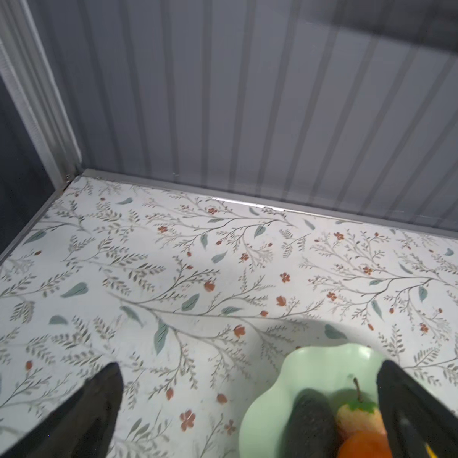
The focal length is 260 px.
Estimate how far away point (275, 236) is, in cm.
45.4
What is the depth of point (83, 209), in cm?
42.9
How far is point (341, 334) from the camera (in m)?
0.35
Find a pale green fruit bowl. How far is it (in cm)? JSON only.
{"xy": [323, 369], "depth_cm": 26.9}
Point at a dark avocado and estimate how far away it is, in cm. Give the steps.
Pixel: (311, 439)
Edge pixels: (287, 423), (335, 423)
Apparent span = 335 - 287 = 48 px
Actual span ≈ 4.6 cm
Depth = focal length × actual span / apparent span = 260 × 4.6 / 48 = 24.9 cm
